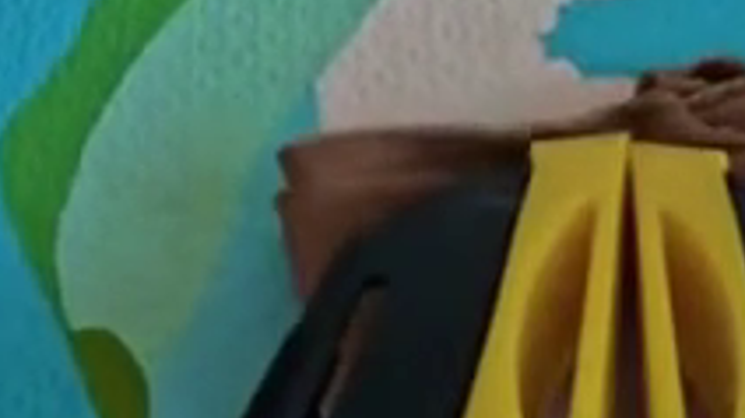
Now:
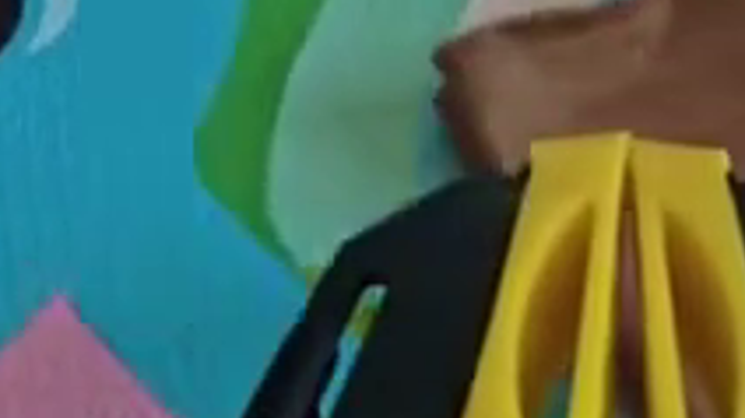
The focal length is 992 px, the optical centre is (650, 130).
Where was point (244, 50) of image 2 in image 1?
[95, 21]
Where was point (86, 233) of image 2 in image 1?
out of view
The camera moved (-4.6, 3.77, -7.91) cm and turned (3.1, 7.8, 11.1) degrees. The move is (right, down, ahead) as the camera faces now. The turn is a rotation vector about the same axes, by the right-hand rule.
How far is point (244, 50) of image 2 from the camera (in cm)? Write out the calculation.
In image 1: (95, 21)
Lens distortion: too large to triangulate
Depth ~ 28.1 cm
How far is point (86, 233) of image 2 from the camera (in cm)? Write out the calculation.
In image 1: out of view, so can't triangulate
Depth ~ 24.1 cm
